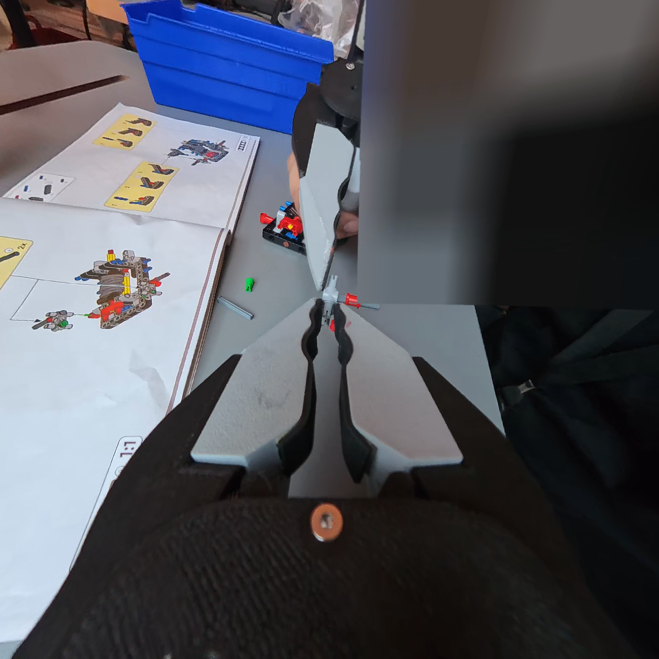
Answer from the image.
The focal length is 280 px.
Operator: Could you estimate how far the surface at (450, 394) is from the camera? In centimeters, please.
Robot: ~8.0 cm
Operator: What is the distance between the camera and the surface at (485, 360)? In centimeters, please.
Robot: ~24.3 cm
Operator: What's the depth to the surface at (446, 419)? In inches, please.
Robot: ~2.9 in
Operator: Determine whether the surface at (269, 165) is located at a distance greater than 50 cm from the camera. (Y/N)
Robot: N
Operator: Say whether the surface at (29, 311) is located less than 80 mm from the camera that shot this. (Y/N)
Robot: N
